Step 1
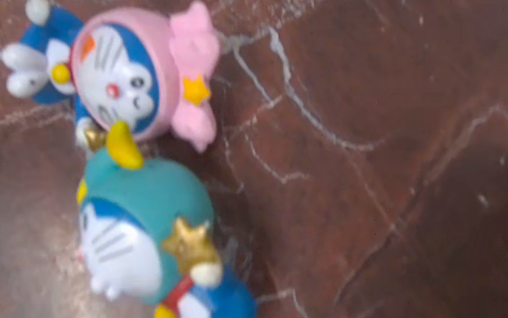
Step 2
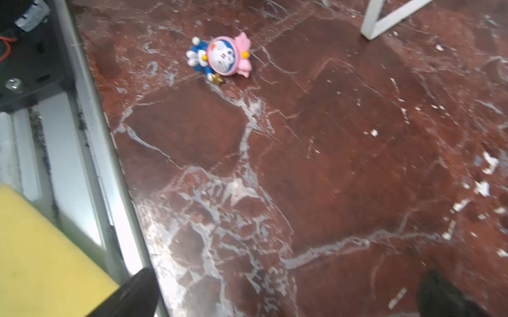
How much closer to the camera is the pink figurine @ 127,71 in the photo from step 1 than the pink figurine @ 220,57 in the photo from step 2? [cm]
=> 11.3cm
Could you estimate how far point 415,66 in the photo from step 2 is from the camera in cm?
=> 21.8cm
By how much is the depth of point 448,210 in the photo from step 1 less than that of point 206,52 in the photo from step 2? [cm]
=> 10.9cm
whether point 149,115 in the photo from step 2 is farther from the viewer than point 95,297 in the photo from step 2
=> yep
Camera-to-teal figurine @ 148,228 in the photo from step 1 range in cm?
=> 8.5cm
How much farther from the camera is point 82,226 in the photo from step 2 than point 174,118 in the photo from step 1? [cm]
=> 9.3cm
